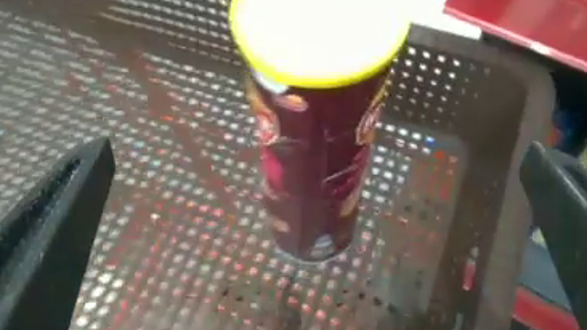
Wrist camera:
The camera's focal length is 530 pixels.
Taking depth into account, what's the distance between the spot at pixel (337, 29) and the spot at pixel (278, 146) (mm)? 66
At what distance from the camera does the spot at pixel (295, 15) appear (mm)? 210
Say how far the spot at pixel (321, 47) is from the spot at pixel (225, 36). [mm] 277
What is the distance between the camera and the spot at pixel (225, 36) (mm)? 463
